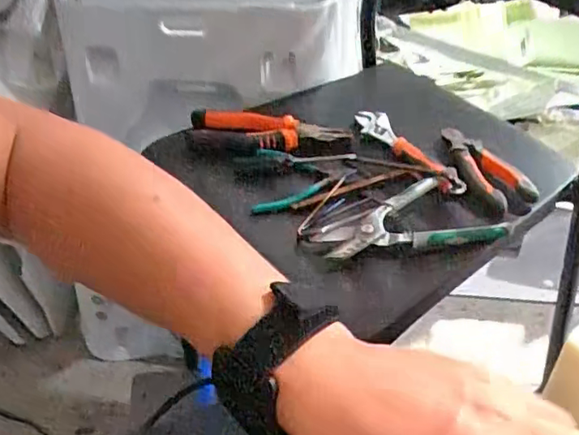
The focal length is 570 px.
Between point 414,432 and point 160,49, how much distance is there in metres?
0.721

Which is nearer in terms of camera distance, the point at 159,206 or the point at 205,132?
the point at 159,206

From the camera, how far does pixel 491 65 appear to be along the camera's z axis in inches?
43.05

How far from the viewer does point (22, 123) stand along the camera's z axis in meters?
0.308

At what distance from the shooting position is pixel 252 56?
0.830 m

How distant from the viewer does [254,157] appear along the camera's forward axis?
2.251 feet

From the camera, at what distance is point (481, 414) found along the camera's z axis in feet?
0.742

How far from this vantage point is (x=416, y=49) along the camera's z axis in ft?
3.924

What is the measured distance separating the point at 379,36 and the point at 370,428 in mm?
1003

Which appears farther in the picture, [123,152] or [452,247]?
[452,247]

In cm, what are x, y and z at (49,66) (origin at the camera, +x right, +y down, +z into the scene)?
(-36.6, -23.1, 87.6)

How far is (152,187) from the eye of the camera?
0.303m

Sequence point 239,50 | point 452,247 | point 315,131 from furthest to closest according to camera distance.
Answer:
point 239,50 > point 315,131 > point 452,247

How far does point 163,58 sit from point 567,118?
2.393ft

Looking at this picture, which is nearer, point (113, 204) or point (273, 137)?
point (113, 204)

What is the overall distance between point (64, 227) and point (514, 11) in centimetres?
136.0

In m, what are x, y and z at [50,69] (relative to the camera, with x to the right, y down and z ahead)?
(-0.366, -0.227, 0.879)

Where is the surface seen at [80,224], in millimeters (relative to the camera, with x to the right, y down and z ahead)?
(-111, 4, 305)

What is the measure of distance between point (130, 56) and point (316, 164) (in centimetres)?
37.2

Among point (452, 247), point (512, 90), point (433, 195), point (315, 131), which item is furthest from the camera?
point (512, 90)

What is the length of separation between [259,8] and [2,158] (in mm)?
512

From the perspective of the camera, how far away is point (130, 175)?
30.7 centimetres

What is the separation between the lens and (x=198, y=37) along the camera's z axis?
31.95 inches
